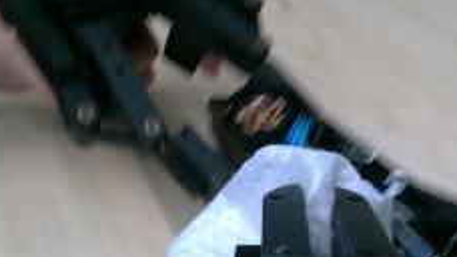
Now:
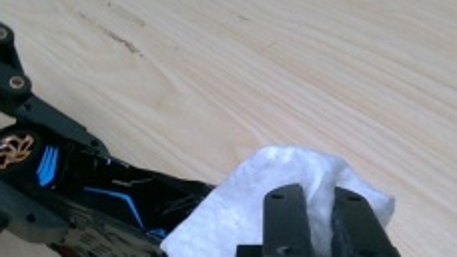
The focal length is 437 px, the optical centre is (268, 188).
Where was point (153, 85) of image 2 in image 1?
[307, 39]
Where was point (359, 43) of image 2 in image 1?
out of view
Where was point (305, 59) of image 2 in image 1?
out of view
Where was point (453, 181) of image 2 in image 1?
out of view
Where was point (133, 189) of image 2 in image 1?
moved
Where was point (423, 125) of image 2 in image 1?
out of view
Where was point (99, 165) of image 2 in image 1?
moved
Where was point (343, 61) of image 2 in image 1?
out of view
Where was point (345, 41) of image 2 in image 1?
out of view
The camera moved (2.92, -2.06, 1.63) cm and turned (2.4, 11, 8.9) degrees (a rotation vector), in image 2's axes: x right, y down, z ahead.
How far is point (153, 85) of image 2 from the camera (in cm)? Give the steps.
Match in image 1: (307, 39)
Lens distortion: small
With the camera's turn undone = (307, 39) rotated by (-2.4, -11, -8.9) degrees = (201, 61)
Parallax in x = 201 - 153 = 48 px
Pixels from centre = 201 - 268 = -67 px
Depth = (focal length × move right - pixels from centre × move ahead) / parallax = (437 × 2.92 - (-67) × 1.63) / 48 = (1276.04 - (-109.21)) / 48 = 1385.25 / 48 = 28.9 cm
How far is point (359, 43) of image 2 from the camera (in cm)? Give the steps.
Match in image 1: out of view, so can't triangulate
Depth ≈ 29.8 cm
